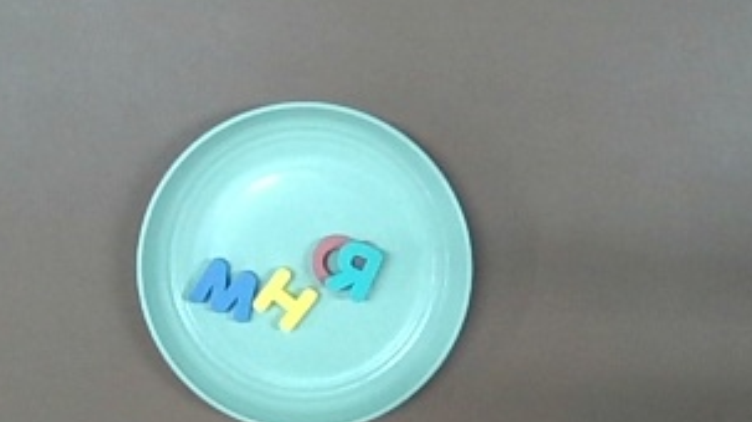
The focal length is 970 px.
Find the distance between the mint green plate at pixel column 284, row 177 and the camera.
58.3 centimetres.

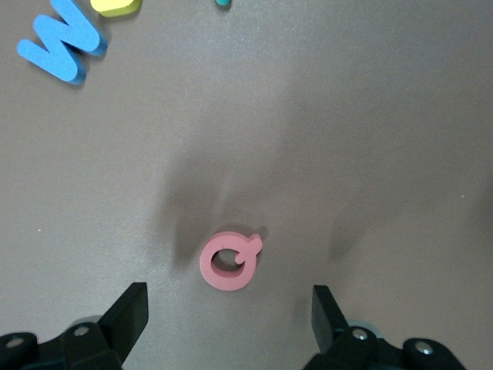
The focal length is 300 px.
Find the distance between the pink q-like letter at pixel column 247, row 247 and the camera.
16.6 centimetres.

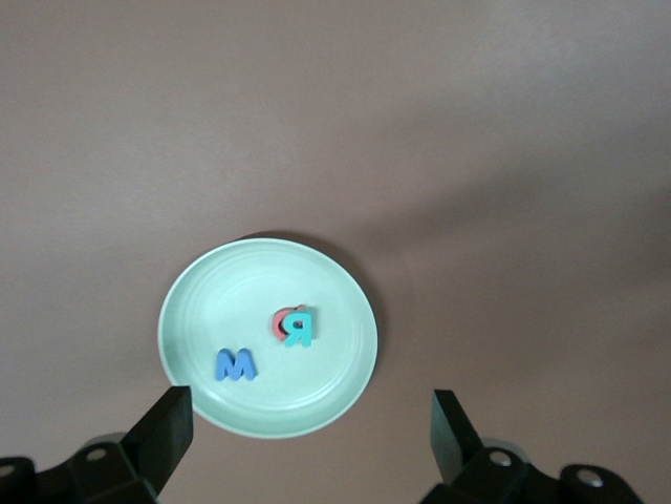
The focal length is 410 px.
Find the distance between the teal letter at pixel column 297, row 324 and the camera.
37.7 centimetres.

